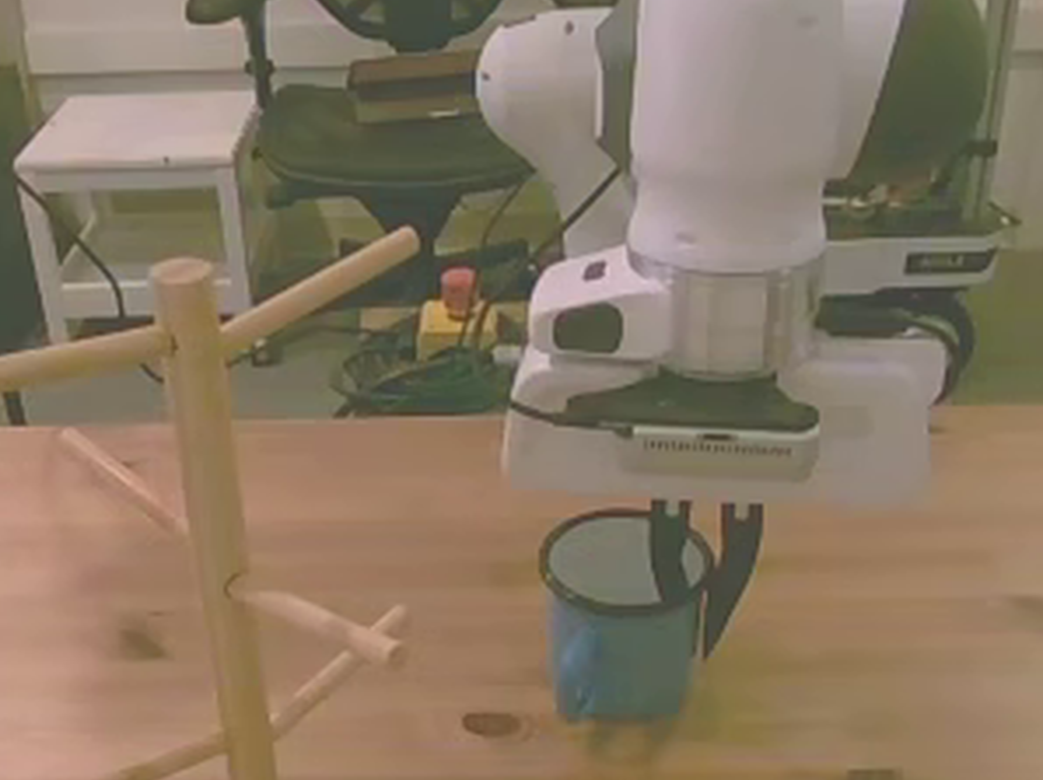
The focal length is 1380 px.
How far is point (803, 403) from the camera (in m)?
0.631
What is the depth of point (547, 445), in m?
0.661
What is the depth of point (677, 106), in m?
0.555
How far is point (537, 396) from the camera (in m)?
0.645
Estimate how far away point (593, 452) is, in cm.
65.9
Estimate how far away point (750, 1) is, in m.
0.530
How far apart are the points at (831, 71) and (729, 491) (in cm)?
19.8
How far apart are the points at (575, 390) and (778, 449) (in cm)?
9.8
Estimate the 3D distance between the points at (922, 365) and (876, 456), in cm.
4.5
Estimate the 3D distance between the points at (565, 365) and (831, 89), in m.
0.162
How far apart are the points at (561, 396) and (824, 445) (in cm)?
12.3
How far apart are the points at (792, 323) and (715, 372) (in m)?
0.039
